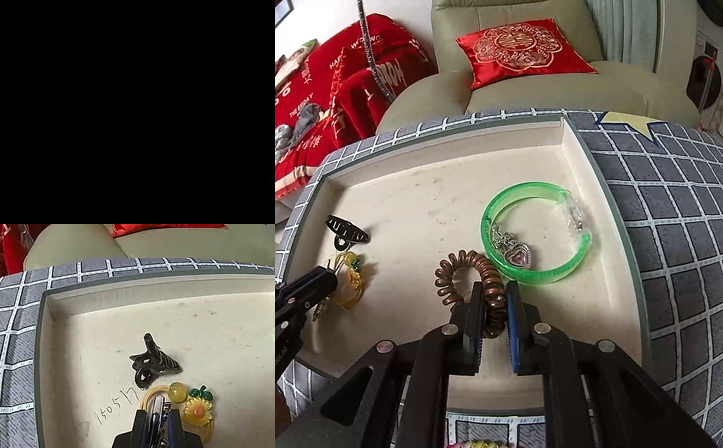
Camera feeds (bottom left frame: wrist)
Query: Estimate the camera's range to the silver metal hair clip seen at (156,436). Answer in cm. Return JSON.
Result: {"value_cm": 10.8}
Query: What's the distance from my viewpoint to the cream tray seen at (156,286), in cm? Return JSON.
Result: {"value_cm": 20.6}
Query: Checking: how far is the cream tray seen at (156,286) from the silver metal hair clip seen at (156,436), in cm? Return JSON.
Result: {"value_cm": 14.2}
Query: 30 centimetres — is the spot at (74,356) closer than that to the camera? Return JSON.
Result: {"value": true}
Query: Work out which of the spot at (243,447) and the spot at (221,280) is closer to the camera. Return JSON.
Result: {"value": "spot at (243,447)"}
